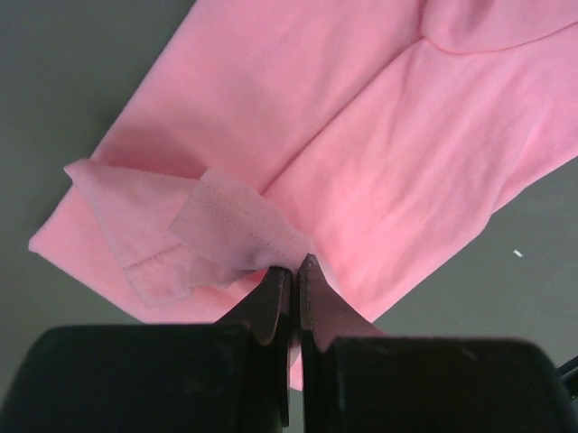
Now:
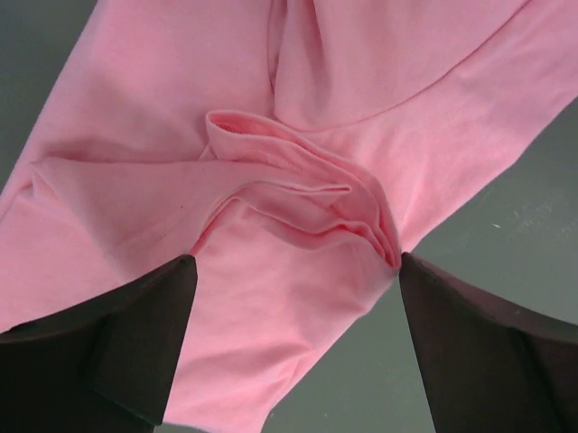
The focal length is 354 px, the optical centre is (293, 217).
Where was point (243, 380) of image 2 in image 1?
hidden
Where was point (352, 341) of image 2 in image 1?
[428, 287]
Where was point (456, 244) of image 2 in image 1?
[550, 202]
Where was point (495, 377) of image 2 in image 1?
on the gripper
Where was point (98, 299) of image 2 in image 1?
on the gripper
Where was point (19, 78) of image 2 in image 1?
out of view
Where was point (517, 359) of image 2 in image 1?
on the gripper
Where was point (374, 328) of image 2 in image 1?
[452, 277]
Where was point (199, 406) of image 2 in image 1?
hidden
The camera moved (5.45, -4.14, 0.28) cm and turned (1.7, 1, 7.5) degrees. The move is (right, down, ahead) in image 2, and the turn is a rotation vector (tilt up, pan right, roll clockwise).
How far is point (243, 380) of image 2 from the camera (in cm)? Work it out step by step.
In image 1: hidden, so can't triangulate
Depth ≈ 21.5 cm
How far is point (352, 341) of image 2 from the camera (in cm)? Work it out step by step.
In image 1: (428, 287)
Lens distortion: small
Corrected for the turn = (428, 287) rotated by (-1.7, -1, -7.5) degrees = (430, 280)
Disparity in x = 430 − 352 = 78 px
Pixels from centre = 430 − 293 = 137 px
Depth = (focal length × move right − pixels from centre × move ahead) ÷ disparity = (354 × 5.45 − 137 × 0.28) ÷ 78 = (1929.3 − 38.36) ÷ 78 = 1890.94 ÷ 78 = 24.2 cm
